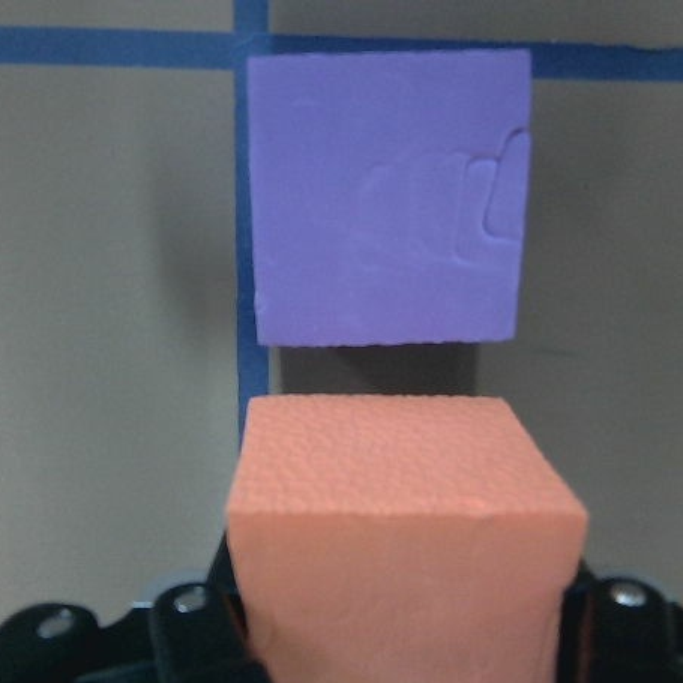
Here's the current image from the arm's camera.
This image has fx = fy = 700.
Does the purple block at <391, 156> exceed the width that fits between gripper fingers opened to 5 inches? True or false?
false
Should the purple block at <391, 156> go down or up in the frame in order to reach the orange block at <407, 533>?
down
